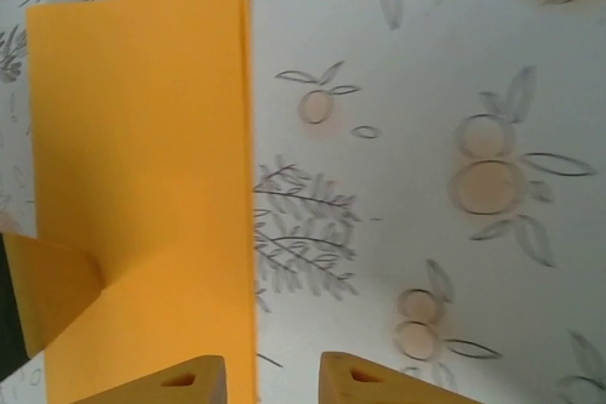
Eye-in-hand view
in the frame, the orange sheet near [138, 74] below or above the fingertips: above
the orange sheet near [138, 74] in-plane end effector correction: 0.042 m to the left; 0.042 m up
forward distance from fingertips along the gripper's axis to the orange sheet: 0.086 m
